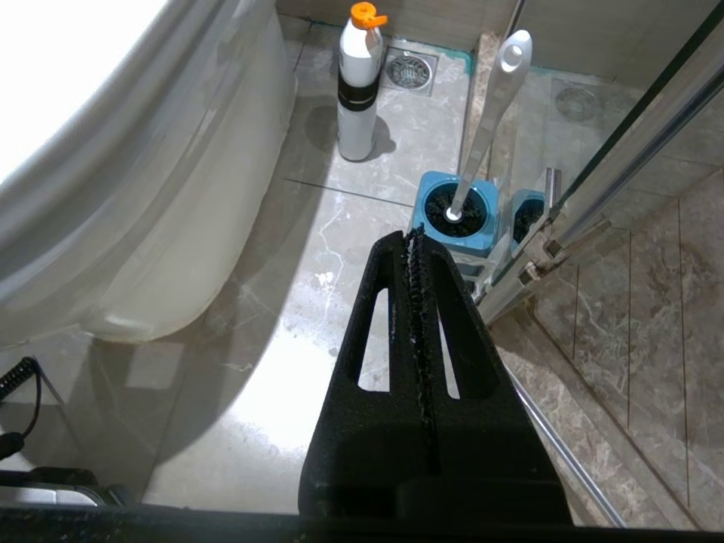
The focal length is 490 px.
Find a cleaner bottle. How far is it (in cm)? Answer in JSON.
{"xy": [362, 42], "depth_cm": 60.0}
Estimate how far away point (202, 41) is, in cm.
38.0
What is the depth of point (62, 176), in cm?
30.4
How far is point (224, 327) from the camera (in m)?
0.678
